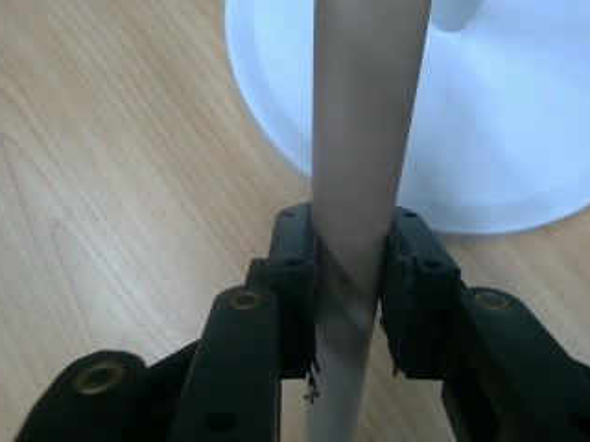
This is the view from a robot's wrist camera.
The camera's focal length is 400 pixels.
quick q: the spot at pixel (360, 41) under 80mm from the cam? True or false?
true
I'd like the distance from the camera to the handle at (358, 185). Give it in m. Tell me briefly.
Relative to the camera, the handle at (358, 185) sits at a depth of 0.076m.
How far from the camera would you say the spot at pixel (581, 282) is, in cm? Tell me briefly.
The range from the camera to the spot at pixel (581, 282) is 16.8cm.
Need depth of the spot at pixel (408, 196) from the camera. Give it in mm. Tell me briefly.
The depth of the spot at pixel (408, 196) is 167mm.
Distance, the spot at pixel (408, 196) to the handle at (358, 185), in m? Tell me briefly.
The Euclidean distance from the spot at pixel (408, 196) to the handle at (358, 185) measures 0.097m.
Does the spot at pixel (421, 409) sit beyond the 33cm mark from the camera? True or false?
false
